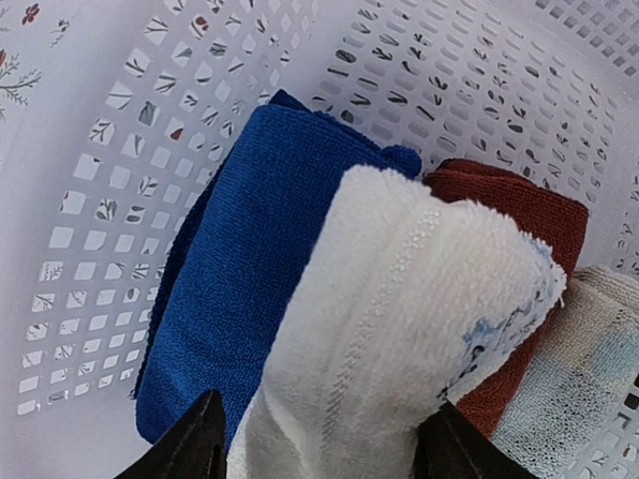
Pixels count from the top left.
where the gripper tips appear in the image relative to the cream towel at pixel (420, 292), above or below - Below.
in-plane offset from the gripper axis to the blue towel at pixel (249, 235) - Left: 2 cm, up: 3 cm.
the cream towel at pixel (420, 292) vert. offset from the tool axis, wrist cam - Up: 4 cm.
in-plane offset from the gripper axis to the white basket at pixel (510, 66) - Right: 11 cm, up: 9 cm.
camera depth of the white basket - 17 cm.
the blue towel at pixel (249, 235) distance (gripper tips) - 6 cm.
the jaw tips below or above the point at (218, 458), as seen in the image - Above.
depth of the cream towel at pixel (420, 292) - 7 cm.
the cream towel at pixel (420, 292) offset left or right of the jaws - Right: 2 cm.
